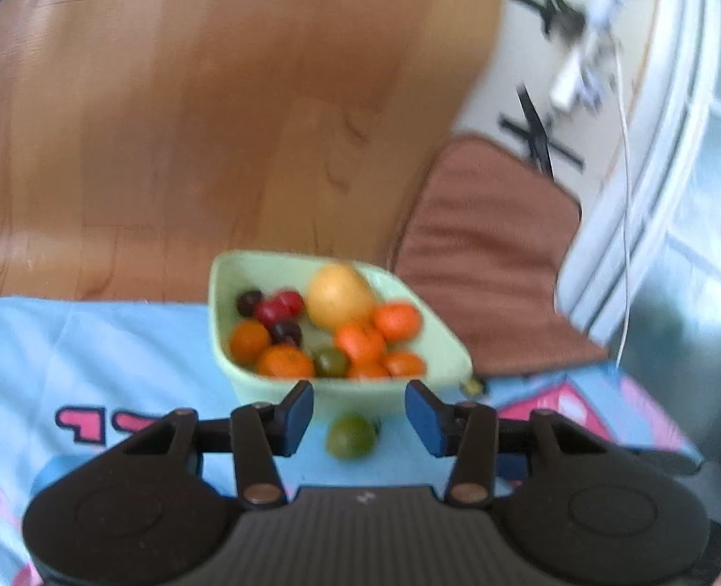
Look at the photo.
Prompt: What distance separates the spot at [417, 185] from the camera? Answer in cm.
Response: Depth: 37.0 cm.

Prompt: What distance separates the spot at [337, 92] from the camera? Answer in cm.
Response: Depth: 27.0 cm.

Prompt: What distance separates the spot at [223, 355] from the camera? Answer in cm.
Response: Depth: 16.5 cm.

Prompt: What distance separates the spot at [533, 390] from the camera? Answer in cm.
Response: Depth: 31.2 cm.

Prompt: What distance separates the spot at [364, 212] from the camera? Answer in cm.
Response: Depth: 37.0 cm.

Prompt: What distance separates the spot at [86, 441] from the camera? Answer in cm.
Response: Depth: 13.5 cm.

